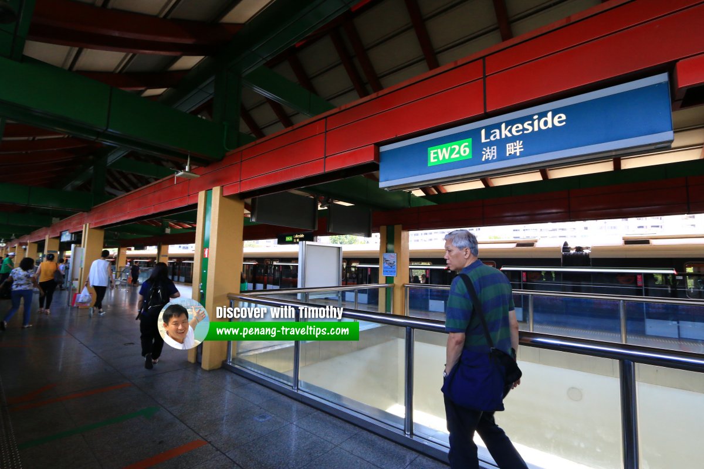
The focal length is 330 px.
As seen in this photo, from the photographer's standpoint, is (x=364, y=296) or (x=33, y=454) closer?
(x=33, y=454)

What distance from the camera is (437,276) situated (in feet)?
43.6

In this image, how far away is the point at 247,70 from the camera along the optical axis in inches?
227

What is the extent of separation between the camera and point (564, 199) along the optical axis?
6.64 metres

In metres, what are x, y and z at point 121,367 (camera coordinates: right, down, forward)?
(-3.23, 1.87, 4.61)

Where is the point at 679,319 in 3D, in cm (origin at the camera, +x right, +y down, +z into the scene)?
(498, 129, 500)

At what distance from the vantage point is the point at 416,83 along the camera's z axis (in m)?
3.05

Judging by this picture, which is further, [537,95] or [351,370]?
[351,370]

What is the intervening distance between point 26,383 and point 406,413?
4.53 metres

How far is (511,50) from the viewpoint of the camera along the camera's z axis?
2.50 meters

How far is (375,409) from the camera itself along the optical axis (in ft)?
10.5

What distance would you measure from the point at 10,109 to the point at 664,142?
6.01 m

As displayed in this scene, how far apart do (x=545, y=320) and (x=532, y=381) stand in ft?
11.0

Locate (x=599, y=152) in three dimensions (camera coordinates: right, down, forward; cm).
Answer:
(153, -51, 203)

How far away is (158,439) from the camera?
283cm

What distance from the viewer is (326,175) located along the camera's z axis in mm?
3943

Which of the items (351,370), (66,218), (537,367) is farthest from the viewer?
(66,218)

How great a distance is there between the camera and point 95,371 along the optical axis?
4.42 metres

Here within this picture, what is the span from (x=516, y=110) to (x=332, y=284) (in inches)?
239

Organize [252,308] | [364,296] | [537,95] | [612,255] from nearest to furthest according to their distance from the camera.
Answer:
[537,95] → [252,308] → [364,296] → [612,255]

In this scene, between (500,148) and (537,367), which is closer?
(500,148)

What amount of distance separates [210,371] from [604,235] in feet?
49.1

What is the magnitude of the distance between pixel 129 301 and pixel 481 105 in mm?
13844
